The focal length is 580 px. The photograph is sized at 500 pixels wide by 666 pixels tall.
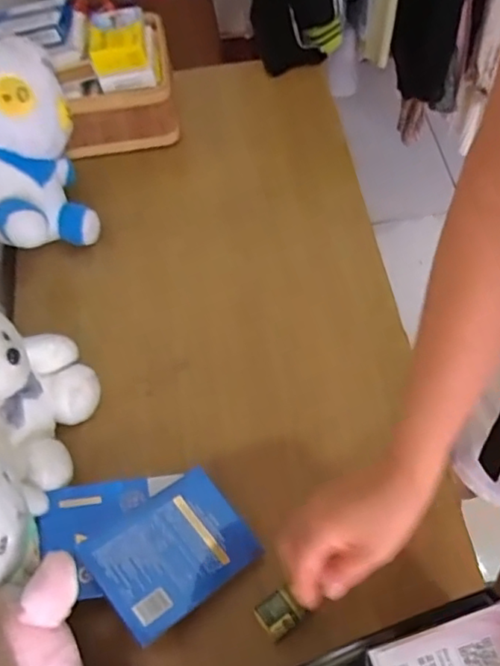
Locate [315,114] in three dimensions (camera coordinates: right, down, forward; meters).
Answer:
(0.106, -0.330, 0.970)

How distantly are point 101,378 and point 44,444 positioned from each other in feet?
0.433

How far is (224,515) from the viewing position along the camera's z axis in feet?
1.937

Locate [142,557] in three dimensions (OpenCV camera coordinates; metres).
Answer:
(-0.107, 0.226, 0.550)

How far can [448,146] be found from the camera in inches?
54.07

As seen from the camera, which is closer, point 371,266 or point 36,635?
point 36,635

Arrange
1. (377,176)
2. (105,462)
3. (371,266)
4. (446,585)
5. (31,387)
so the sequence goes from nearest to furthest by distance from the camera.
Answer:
(446,585), (31,387), (105,462), (371,266), (377,176)

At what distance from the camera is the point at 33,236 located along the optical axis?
0.787m

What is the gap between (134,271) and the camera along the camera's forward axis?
845 millimetres

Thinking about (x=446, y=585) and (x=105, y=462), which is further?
(x=105, y=462)

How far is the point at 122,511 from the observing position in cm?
60.2

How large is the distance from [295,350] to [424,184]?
3.078ft

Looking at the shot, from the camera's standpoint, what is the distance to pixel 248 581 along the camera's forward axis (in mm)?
597

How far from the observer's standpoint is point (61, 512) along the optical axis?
0.588 m

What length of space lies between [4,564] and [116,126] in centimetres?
67.9

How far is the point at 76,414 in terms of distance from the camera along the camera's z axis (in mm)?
678

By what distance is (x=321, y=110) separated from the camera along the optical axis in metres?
0.971

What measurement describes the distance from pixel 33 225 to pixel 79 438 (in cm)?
28.0

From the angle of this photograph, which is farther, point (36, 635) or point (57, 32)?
point (57, 32)

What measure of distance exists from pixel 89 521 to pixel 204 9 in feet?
4.132

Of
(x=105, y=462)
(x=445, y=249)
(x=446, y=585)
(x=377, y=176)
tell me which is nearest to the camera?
(x=445, y=249)

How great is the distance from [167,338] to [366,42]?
2.411 feet

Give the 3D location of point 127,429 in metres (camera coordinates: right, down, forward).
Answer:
(-0.151, 0.126, 0.713)
